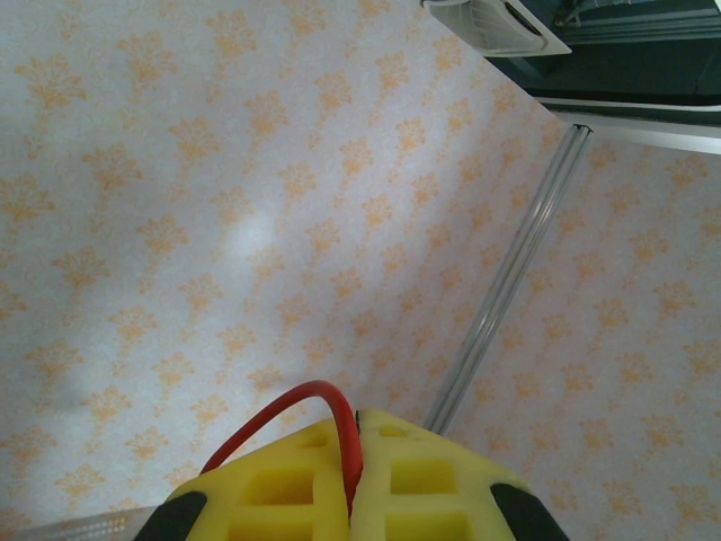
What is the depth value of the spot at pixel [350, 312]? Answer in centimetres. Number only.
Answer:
73.5
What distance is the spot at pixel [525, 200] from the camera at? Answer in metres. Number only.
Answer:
0.840
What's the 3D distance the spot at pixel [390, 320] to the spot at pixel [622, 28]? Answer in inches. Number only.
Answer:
129.5
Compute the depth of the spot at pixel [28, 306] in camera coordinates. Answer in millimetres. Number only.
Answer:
496
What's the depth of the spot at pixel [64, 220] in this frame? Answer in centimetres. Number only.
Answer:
48.3
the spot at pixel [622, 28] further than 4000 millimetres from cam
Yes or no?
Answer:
No
